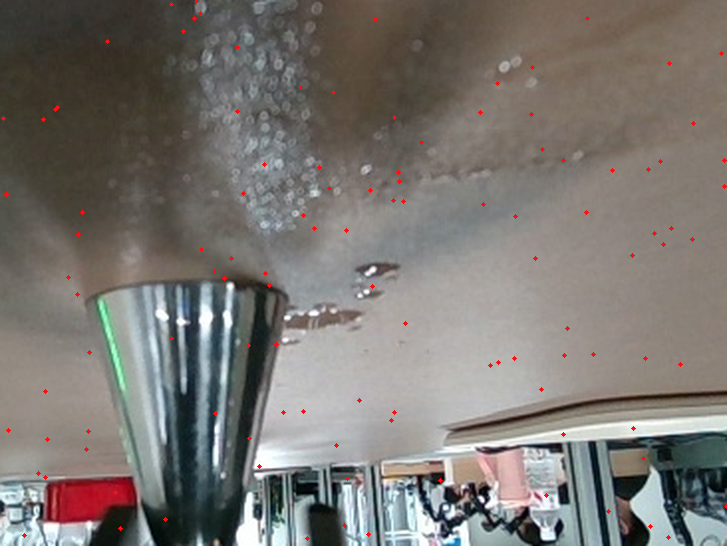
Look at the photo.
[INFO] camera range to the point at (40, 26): 6 cm
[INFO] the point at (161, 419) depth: 14 cm
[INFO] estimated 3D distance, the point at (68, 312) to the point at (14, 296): 2 cm
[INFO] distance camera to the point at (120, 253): 12 cm
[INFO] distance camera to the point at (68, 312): 16 cm
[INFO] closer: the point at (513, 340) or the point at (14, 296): the point at (14, 296)
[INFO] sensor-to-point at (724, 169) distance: 11 cm
